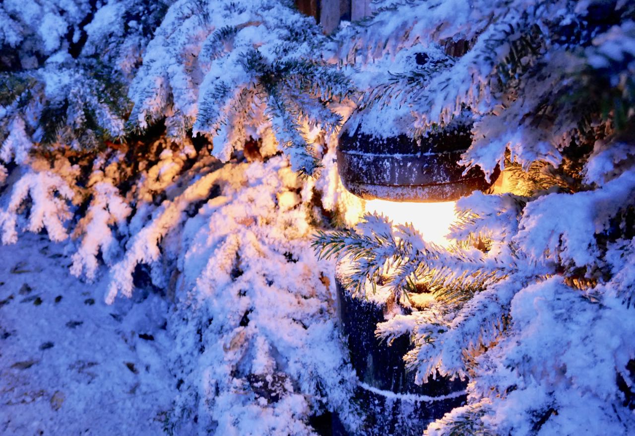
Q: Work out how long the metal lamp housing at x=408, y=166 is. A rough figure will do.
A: Approximately 199 millimetres.
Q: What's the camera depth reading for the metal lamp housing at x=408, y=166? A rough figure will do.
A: Estimated at 644 millimetres.
